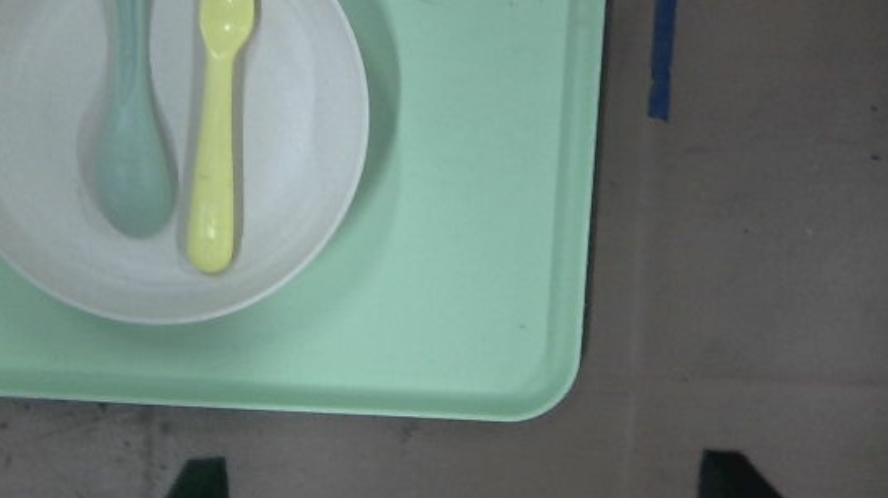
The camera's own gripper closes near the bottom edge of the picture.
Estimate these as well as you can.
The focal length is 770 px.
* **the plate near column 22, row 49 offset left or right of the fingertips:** left 19.6 centimetres
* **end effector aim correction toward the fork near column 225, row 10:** left 9.7 centimetres, up 12.4 centimetres
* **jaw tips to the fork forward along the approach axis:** 21.6 centimetres
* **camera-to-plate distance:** 37.1 centimetres
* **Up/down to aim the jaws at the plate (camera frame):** up
